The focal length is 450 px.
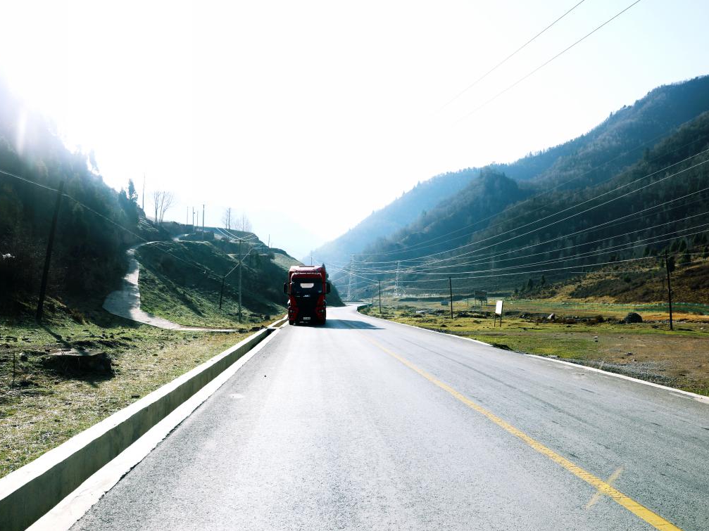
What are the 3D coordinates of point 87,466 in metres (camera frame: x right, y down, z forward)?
(-2.37, 1.79, 4.00)

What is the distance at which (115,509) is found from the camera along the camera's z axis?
3.32 meters

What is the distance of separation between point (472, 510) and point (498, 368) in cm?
892

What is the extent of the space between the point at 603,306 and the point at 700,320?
2975cm

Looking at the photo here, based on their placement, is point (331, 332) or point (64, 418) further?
point (331, 332)

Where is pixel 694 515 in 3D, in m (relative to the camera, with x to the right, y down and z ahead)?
(2.46, 1.81, 3.31)

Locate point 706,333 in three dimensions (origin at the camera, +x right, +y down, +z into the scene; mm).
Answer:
(25567, 4920, 33396)

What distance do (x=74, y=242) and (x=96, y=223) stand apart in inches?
413

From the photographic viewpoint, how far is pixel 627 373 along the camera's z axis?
11263 millimetres

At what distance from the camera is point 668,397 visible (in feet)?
26.3

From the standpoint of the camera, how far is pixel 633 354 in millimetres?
16502

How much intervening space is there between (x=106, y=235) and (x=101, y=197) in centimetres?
1287

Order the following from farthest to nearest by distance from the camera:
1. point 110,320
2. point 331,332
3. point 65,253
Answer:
point 65,253 → point 110,320 → point 331,332

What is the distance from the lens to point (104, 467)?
4.20 m

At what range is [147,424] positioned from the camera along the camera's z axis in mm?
5635

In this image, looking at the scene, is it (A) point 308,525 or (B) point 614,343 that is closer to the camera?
(A) point 308,525

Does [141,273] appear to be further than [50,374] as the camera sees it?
Yes

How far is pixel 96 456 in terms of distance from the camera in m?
4.19

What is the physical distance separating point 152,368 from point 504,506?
30.8 ft

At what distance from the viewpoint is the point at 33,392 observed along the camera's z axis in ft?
23.3

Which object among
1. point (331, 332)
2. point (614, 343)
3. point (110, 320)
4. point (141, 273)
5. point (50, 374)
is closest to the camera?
point (50, 374)

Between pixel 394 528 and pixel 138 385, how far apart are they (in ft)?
22.0

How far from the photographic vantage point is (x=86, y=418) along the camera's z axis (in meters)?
5.73
